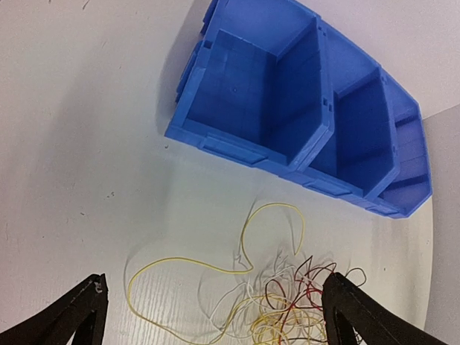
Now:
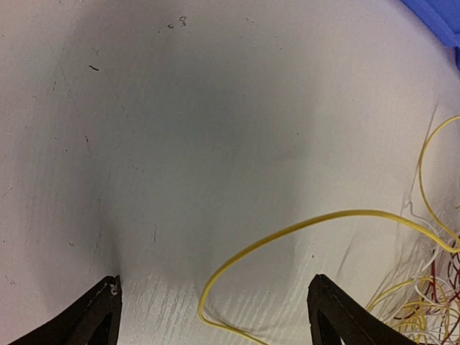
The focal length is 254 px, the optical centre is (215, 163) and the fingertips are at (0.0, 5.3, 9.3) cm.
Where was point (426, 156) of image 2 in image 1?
[247, 229]
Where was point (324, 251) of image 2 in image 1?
[186, 282]
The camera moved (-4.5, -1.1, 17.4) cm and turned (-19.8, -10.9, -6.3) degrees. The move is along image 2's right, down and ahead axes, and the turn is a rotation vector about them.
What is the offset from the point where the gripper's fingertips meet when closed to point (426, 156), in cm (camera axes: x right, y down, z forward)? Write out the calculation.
In image 1: (247, 229)
Lens distortion: too large to triangulate
Depth by eye ≈ 12.9 cm
Right of the camera ≈ 14.2 cm
Down from the camera ≈ -0.5 cm
From the fingertips = (right, down, depth) - fingertips = (14.2, -0.5, 12.9) - (0.0, 5.3, 9.3) = (14.2, -5.8, 3.6) cm
Between the fingers? no
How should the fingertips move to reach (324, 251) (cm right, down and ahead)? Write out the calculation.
In image 1: (186, 282)
Lens distortion: too large to triangulate
Depth by eye ≈ 11.7 cm
Right of the camera ≈ 5.6 cm
Down from the camera ≈ 4.5 cm
From the fingertips = (right, down, depth) - fingertips = (5.6, 4.5, 11.7) - (0.0, 5.3, 9.3) = (5.6, -0.8, 2.4) cm
Between the fingers? no
